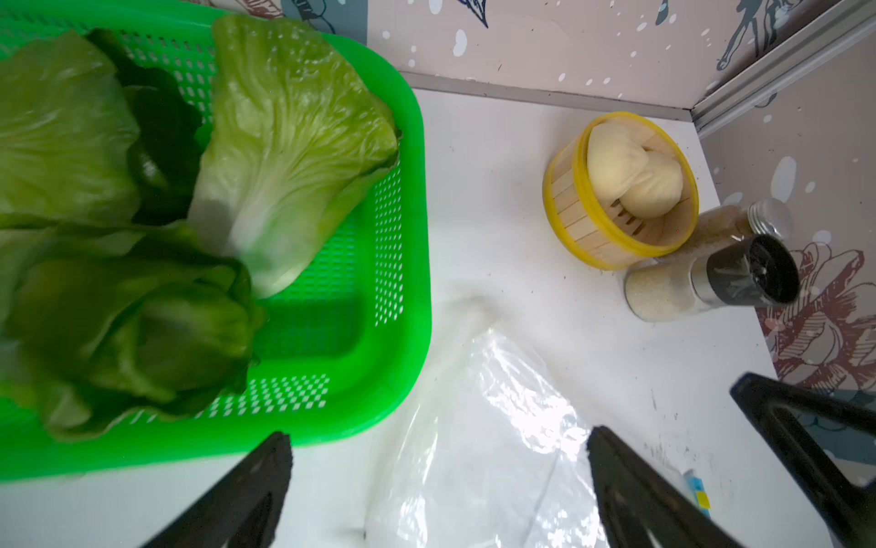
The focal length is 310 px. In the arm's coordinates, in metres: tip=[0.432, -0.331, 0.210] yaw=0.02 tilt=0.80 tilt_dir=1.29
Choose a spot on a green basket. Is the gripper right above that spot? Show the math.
Green basket: at (417, 247)
Going straight down, the gripper lands at: (387, 404)
Offset right in the picture ≈ 0.016 m
Offset up in the picture ≈ 0.096 m
Picture right, in the arm's axes = (cos(yaw), sin(yaw)) = (cos(0.02), sin(0.02)) = (1.000, 0.020)
Picture up, in the arm's axes = (-sin(yaw), cos(yaw)) = (-0.020, 1.000)
Move = offset right × picture right + offset up × picture up = 0.016 × (1.000, 0.020) + 0.096 × (-0.020, 1.000) = (0.014, 0.096) m
Target = tip + move = (0.432, -0.331) + (0.014, 0.096) = (0.446, -0.235) m
Distance to move = √(0.014² + 0.096²) = 0.097 m
Lined up (within 0.02 m)? 0.097 ≥ 0.02, so no
